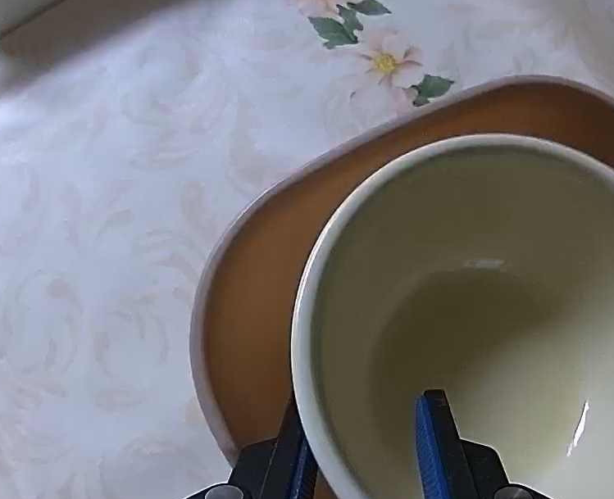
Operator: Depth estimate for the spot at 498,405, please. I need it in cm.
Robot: 13.6 centimetres
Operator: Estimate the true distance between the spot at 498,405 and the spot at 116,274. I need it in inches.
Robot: 5.8 inches
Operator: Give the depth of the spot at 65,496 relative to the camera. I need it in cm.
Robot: 16.0 centimetres
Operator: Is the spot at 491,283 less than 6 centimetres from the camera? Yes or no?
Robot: no
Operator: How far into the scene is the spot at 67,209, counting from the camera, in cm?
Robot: 19.9 centimetres
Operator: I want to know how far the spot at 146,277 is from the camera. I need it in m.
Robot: 0.188 metres
